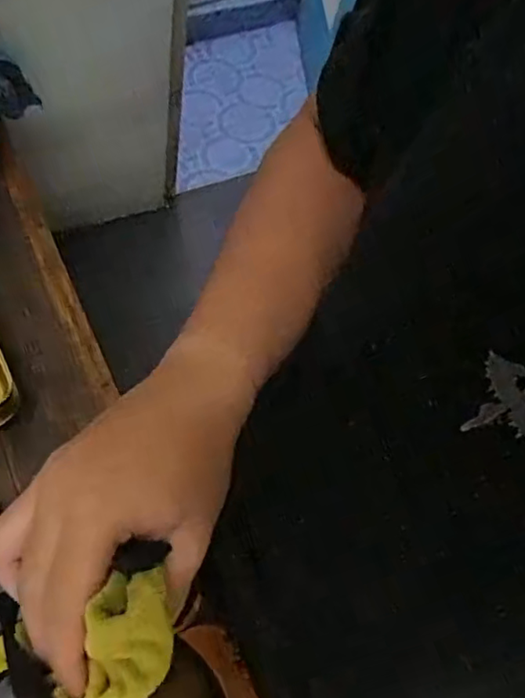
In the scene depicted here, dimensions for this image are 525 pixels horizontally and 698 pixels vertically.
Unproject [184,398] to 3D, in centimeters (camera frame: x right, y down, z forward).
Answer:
(-3.9, 2.5, 28.0)

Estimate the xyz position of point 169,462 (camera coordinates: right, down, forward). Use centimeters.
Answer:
(-4.4, 5.3, 26.6)

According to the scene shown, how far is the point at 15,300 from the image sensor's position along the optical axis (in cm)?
80.5

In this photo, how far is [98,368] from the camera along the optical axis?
0.81m

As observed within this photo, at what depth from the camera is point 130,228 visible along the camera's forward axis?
38.25 inches

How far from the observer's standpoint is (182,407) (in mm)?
277

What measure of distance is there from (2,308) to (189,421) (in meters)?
0.61

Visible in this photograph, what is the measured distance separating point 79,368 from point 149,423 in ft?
1.85

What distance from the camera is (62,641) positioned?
0.772 ft

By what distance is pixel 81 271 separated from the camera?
928 mm

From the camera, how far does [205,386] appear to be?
286 millimetres

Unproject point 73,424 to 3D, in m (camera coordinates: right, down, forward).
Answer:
(-0.264, 0.106, 0.788)

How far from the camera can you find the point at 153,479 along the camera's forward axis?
0.851 ft

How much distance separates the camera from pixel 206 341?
0.994 feet
